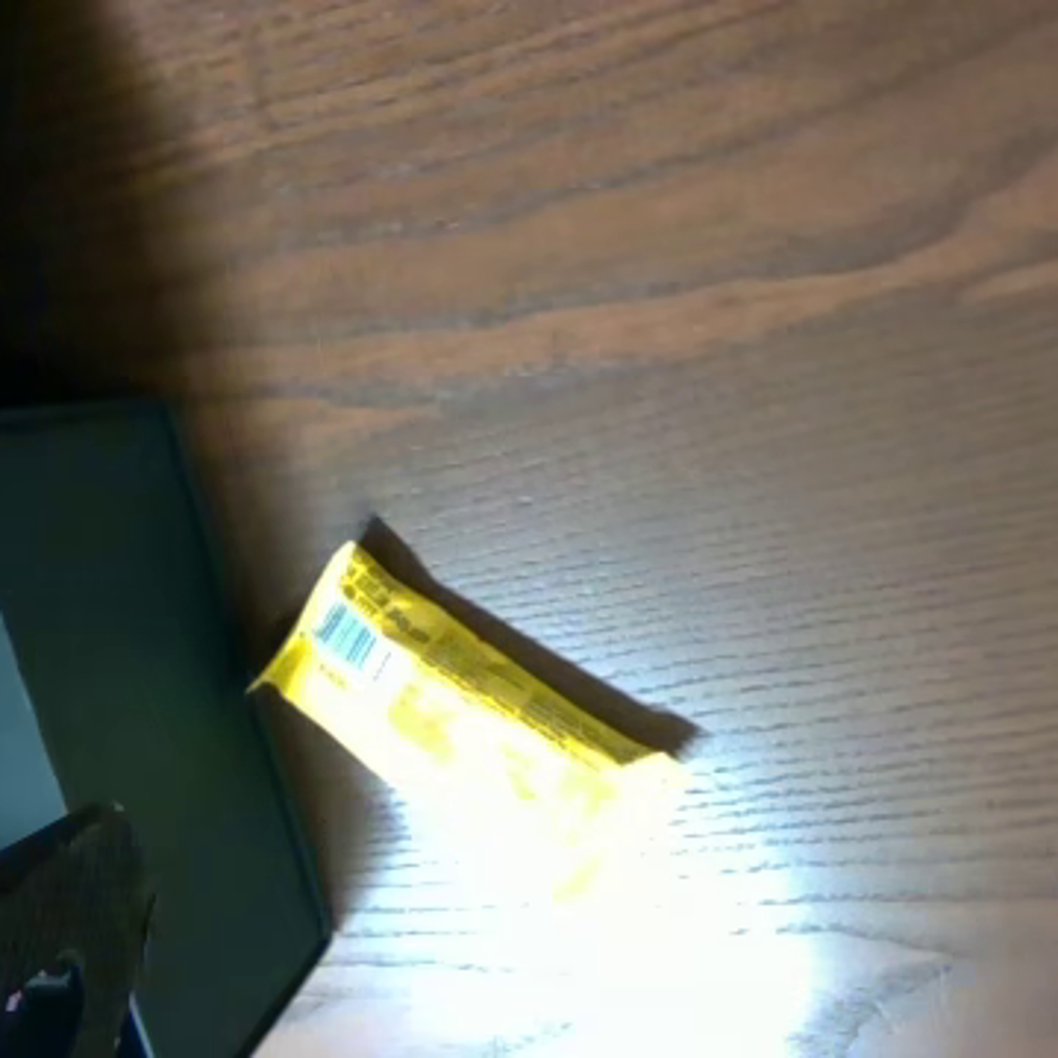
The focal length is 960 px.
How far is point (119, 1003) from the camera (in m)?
0.091
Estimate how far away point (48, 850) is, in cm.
8.1
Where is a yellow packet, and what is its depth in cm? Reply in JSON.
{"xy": [492, 750], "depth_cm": 26.3}
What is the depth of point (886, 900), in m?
0.269
